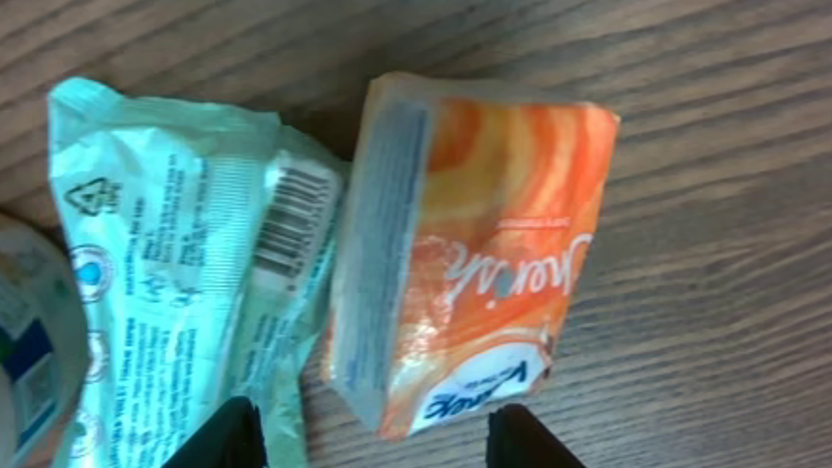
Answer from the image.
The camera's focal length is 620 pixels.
Estimate the distance from the camera to the teal packet at (197,189). In centimetres, please. Return JSON. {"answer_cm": 13.9}
In the image seen by the wrist camera, must the arm shift upward or downward to aim at the teal packet at (197,189)? Return JSON. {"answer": "up"}
left or right to line up w/ the teal packet at (197,189)? Return JSON. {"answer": "left"}
